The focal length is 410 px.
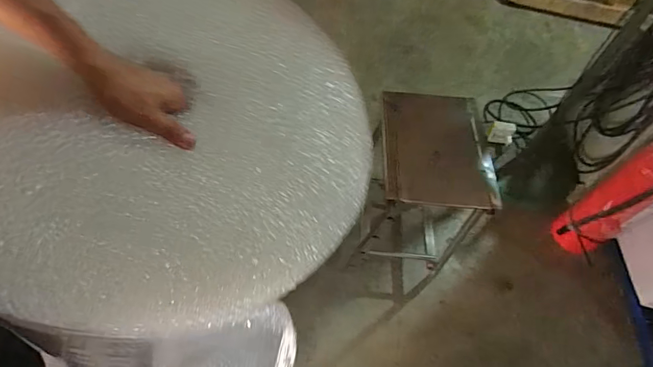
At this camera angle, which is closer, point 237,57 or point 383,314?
point 237,57

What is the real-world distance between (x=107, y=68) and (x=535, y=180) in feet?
5.954

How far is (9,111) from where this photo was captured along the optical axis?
0.399m

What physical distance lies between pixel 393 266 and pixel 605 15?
6.261ft

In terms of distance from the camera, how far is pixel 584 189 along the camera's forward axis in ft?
5.472

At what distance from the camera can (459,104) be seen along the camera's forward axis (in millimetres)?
1211

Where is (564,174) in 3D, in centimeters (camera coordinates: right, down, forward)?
(98.0, -4.2, 176.1)

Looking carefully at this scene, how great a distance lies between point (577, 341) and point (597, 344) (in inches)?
2.22

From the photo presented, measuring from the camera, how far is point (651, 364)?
4.678 feet

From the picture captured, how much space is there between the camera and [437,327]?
1.456 metres

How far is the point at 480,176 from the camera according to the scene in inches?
44.07

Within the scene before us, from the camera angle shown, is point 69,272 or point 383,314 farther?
point 383,314

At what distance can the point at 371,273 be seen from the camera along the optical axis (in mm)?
1524

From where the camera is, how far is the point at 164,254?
39.5 cm

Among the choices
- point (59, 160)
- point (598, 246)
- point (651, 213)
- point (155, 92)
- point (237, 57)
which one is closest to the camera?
point (59, 160)

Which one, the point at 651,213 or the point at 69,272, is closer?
the point at 69,272

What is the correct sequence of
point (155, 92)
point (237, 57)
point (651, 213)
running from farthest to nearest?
point (651, 213) → point (237, 57) → point (155, 92)

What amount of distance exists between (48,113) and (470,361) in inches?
55.83

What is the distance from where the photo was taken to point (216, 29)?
1.863 feet

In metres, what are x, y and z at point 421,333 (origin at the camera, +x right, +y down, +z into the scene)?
(0.320, 0.509, 1.440)

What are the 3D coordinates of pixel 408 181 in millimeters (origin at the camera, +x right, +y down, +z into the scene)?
(235, -8, 1208)

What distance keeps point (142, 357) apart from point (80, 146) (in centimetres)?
53.6

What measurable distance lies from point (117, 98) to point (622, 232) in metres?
1.629
